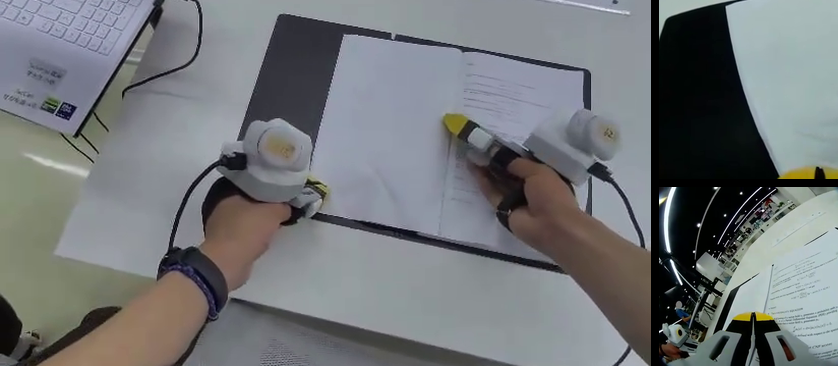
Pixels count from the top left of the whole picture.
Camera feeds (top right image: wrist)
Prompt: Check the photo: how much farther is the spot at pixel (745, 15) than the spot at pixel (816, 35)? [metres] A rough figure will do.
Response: My estimate is 0.04 m.

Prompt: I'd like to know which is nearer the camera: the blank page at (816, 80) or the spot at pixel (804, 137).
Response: The spot at pixel (804, 137) is closer.

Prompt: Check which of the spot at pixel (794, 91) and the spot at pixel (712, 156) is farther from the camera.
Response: The spot at pixel (794, 91) is more distant.

